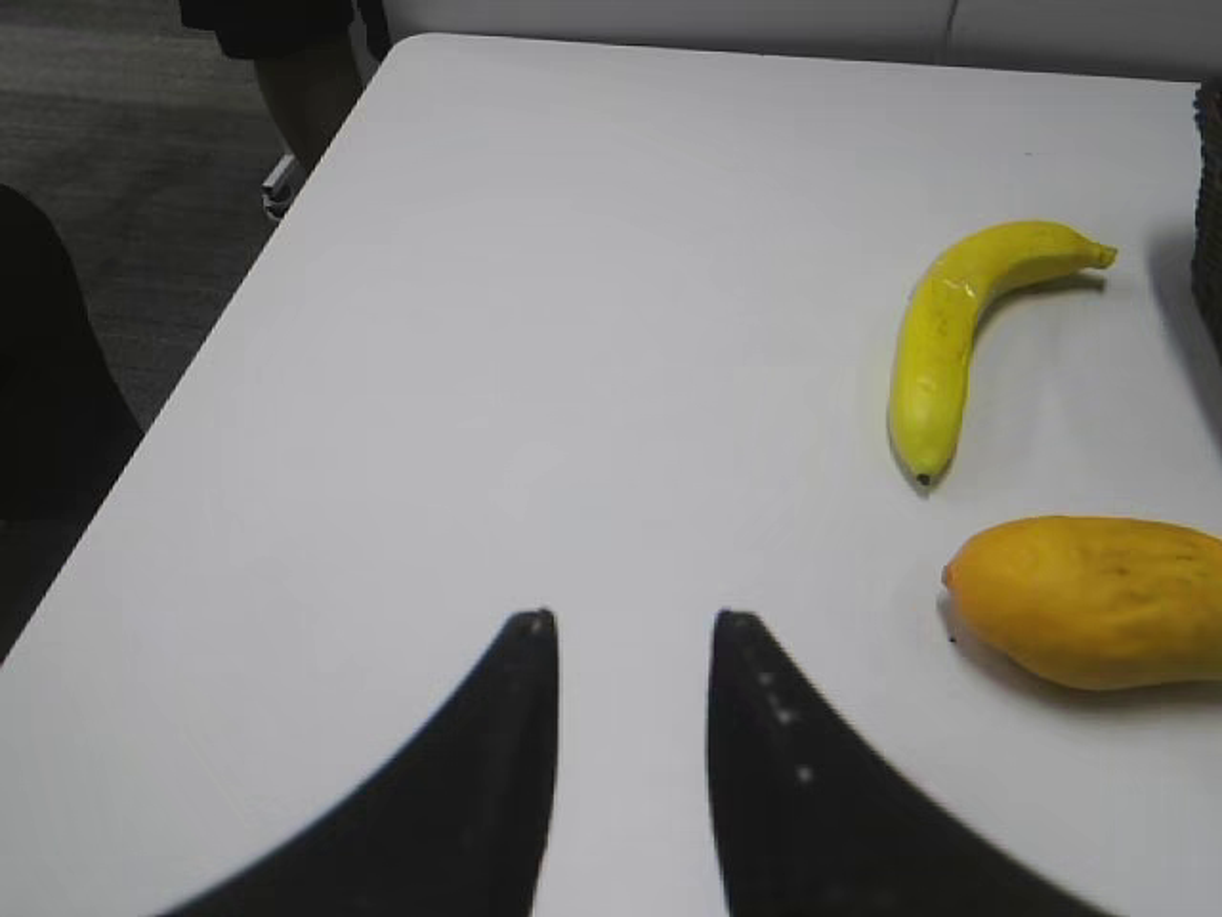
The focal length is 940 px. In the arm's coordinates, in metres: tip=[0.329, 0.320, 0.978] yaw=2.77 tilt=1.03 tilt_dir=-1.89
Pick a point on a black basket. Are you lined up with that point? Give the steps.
Black basket: at (1207, 258)
Where the gripper would land if lowered straight down: below the image
Error right in the image: about 0.243 m
Error up in the image: about 0.271 m
Image right, in the arm's axes = (cos(yaw), sin(yaw)) = (cos(2.77), sin(2.77)) = (-0.932, 0.363)
Image up, in the arm's axes = (-sin(yaw), cos(yaw)) = (-0.363, -0.932)
Move = error right * image right + error up * image up = 0.243 * (-0.932, 0.363) + 0.271 * (-0.363, -0.932) = (-0.325, -0.164) m
Target = tip + move = (0.329, 0.320) + (-0.325, -0.164) = (0.004, 0.156) m
Distance to move = sqrt((-0.325)^2 + (-0.164)^2) = 0.364 m
Lined up (within 0.02 m)? 0.364 >= 0.02, so no
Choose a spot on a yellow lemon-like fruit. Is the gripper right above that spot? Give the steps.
Yellow lemon-like fruit: at (1096, 602)
Where the gripper would land if lowered straight down: below the image
Error right in the image: about 0.136 m
Error up in the image: about 0.094 m
Image right, in the arm's axes = (cos(yaw), sin(yaw)) = (cos(2.77), sin(2.77)) = (-0.932, 0.363)
Image up, in the arm's axes = (-sin(yaw), cos(yaw)) = (-0.363, -0.932)
Move = error right * image right + error up * image up = 0.136 * (-0.932, 0.363) + 0.094 * (-0.363, -0.932) = (-0.161, -0.038) m
Target = tip + move = (0.329, 0.320) + (-0.161, -0.038) = (0.168, 0.282) m
Distance to move = sqrt((-0.161)^2 + (-0.038)^2) = 0.165 m
Lined up (within 0.02 m)? 0.165 >= 0.02, so no
